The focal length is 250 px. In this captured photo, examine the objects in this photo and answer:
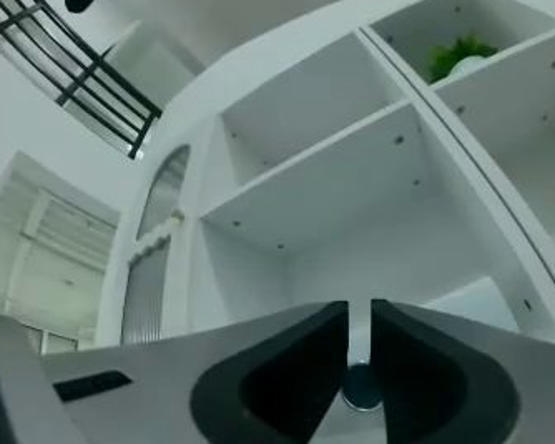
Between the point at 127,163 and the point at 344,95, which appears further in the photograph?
the point at 127,163

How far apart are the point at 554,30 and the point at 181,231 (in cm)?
66.8

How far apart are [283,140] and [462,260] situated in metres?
0.535

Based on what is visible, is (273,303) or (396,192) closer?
(396,192)

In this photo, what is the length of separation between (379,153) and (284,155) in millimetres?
418

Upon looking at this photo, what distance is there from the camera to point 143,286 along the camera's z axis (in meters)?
0.484

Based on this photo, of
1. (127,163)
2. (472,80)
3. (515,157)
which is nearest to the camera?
(472,80)

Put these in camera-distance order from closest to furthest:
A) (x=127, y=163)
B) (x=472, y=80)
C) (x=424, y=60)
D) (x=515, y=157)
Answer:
(x=472, y=80), (x=515, y=157), (x=424, y=60), (x=127, y=163)

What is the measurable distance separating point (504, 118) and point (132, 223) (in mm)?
824

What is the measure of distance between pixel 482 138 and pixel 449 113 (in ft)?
0.548

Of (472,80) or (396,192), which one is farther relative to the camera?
(396,192)

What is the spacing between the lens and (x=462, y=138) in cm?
20.1

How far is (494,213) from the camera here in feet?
0.533

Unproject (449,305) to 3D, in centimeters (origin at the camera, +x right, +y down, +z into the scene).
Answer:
(26.6, 14.7, 34.0)

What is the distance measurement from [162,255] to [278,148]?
0.409 metres

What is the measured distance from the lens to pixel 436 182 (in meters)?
0.400

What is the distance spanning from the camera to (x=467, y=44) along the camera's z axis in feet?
0.931

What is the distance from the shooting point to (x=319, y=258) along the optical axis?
0.546 meters

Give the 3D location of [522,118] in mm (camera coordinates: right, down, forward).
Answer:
(404, -166, 265)

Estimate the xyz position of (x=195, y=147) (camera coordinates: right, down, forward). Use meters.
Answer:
(-0.193, -0.164, 0.576)

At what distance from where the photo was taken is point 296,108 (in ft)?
1.963

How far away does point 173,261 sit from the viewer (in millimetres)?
422

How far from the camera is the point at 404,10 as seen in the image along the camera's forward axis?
0.366 metres
